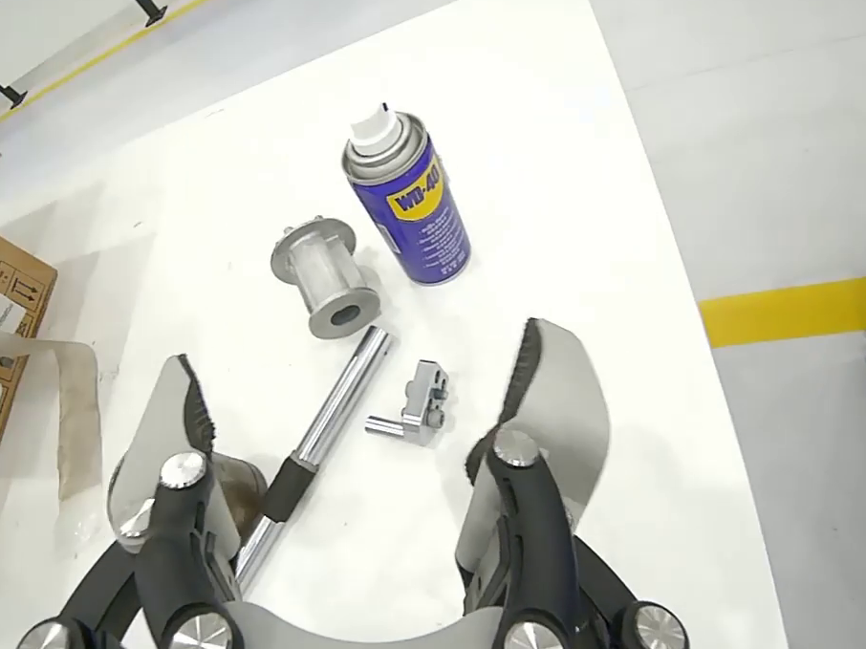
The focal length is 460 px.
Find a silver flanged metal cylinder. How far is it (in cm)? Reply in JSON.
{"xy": [315, 252], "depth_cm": 27.0}
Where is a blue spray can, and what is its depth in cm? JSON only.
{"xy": [392, 164], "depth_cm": 20.8}
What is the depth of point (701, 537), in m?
0.182
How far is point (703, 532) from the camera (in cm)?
18.2
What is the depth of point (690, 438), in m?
0.199
